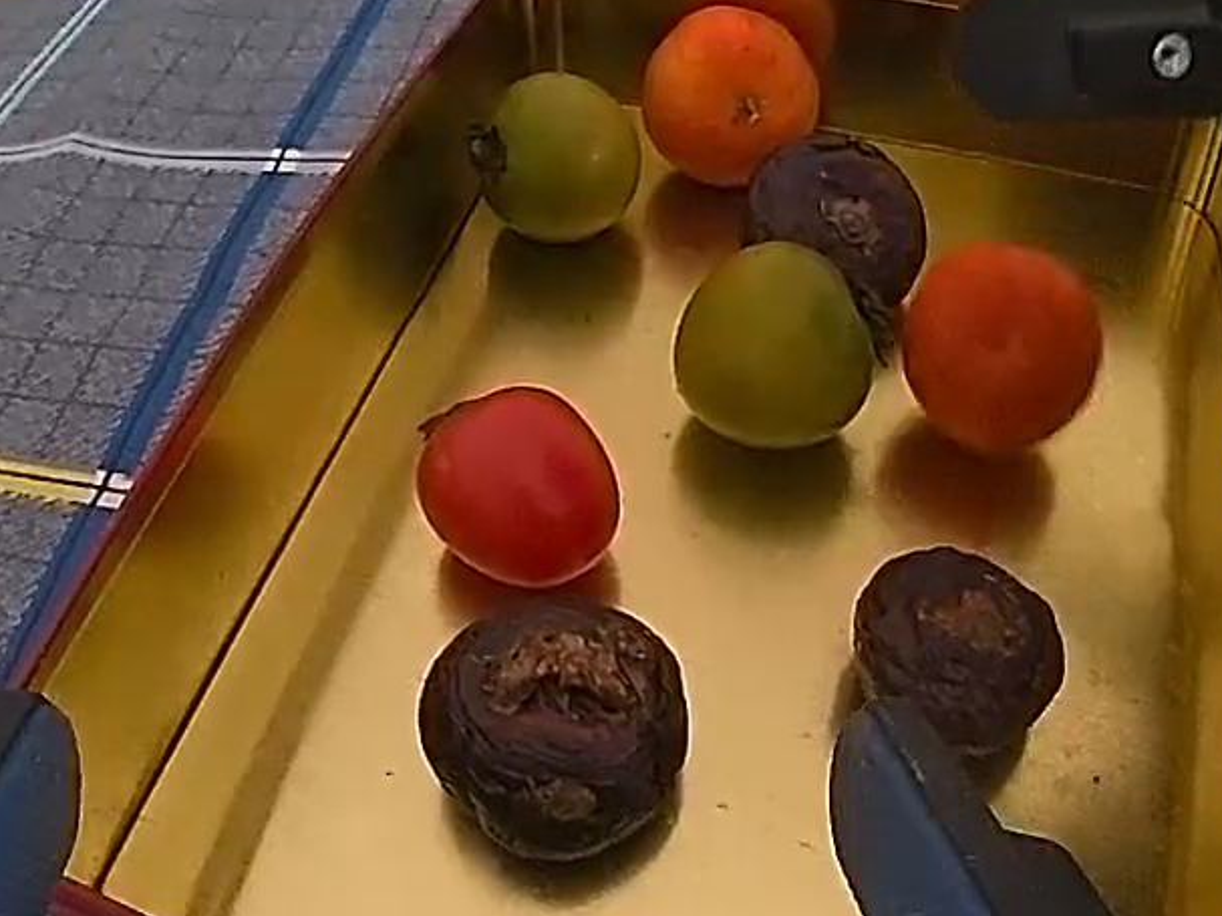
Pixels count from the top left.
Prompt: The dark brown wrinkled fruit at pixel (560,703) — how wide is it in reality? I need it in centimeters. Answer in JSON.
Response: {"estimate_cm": 3.7}

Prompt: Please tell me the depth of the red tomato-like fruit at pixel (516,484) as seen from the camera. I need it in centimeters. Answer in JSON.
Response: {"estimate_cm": 19.7}

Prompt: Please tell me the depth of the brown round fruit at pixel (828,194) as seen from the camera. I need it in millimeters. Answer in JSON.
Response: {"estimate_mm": 236}

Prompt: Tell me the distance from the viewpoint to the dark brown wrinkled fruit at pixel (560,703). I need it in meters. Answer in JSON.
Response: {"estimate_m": 0.167}

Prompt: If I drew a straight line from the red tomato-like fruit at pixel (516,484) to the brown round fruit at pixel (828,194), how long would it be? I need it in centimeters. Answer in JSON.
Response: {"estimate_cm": 9.2}

